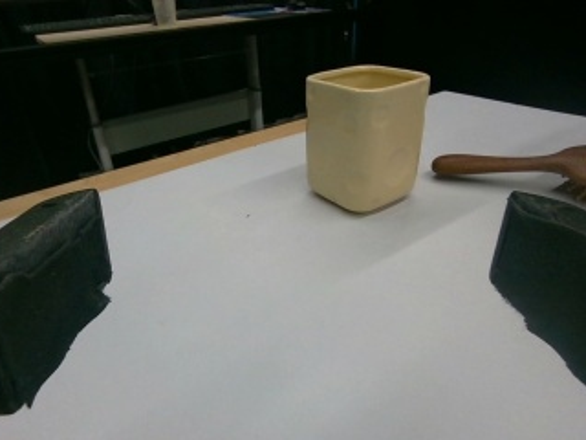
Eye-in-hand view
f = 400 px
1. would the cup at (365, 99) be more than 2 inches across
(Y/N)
Y.
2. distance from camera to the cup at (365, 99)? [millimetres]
295 millimetres.
